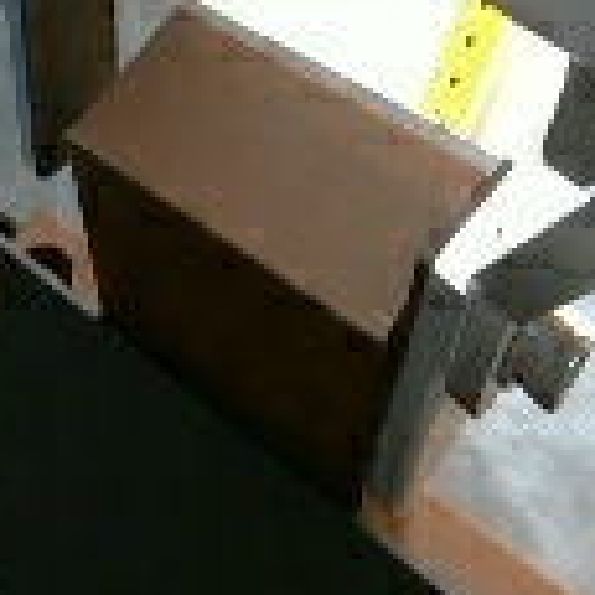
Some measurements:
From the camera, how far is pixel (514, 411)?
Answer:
Approximately 39.9cm.
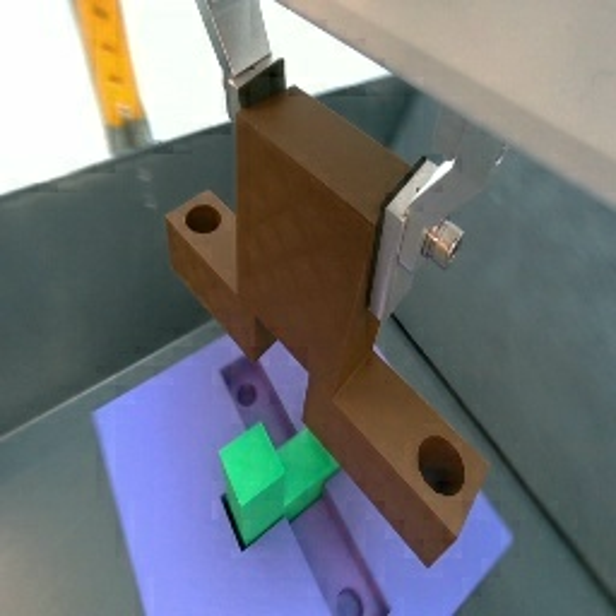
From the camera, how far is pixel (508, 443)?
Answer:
Approximately 35.0cm.
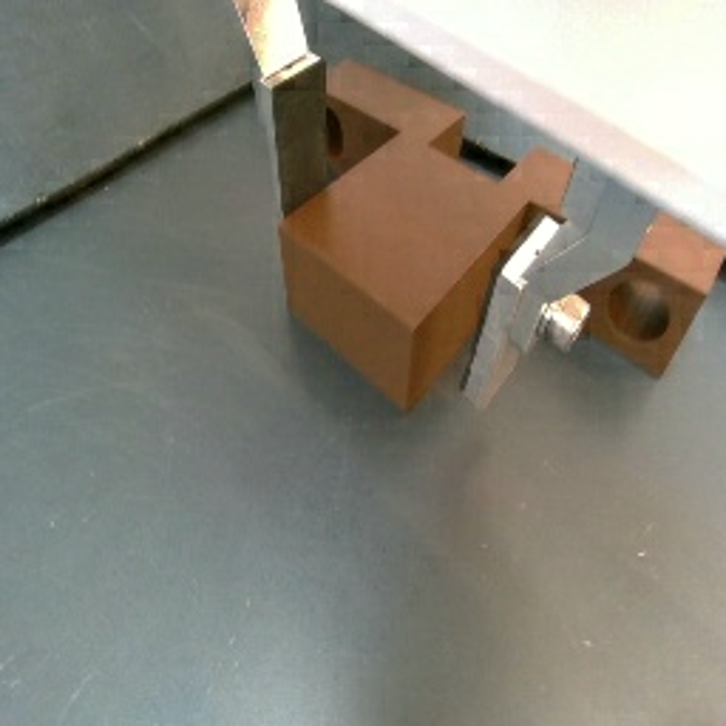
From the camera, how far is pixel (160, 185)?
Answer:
Approximately 22.7cm.
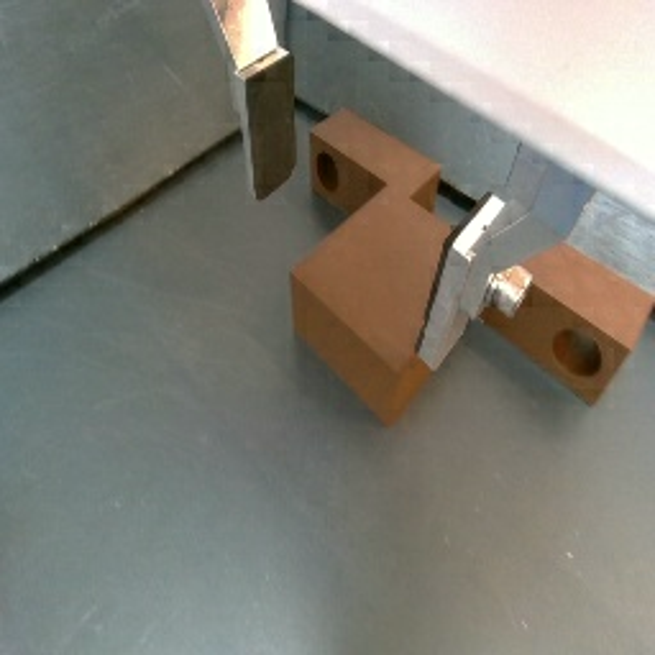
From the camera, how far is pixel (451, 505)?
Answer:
Approximately 15.4cm.
